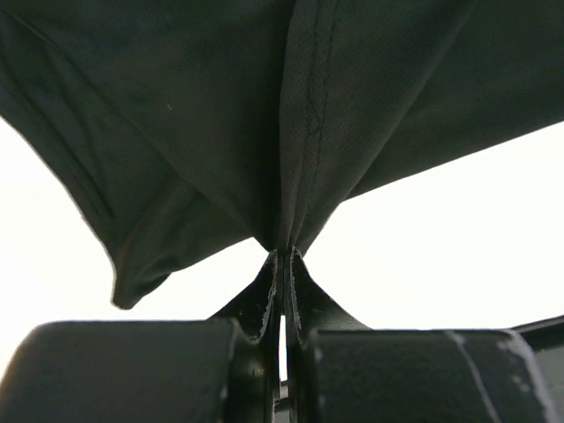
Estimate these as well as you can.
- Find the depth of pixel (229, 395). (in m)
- 0.036 m
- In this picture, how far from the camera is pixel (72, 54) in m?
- 0.147 m
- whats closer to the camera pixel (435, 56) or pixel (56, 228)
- pixel (435, 56)
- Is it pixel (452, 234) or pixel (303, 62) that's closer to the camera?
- pixel (303, 62)
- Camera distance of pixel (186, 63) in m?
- 0.148 m
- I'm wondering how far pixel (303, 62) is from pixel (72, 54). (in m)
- 0.095 m
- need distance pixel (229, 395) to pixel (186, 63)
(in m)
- 0.142 m
